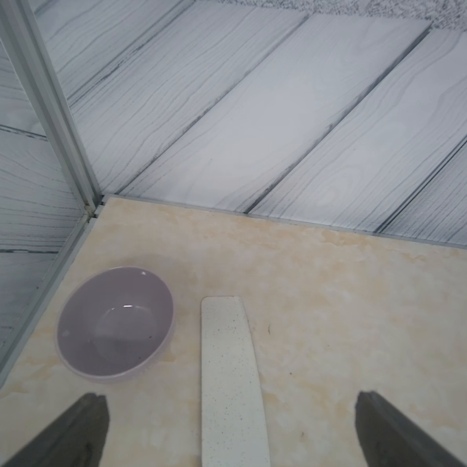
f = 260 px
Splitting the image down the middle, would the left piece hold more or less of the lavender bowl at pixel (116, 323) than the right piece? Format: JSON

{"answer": "more"}

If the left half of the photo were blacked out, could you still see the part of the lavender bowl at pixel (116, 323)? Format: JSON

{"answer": "no"}

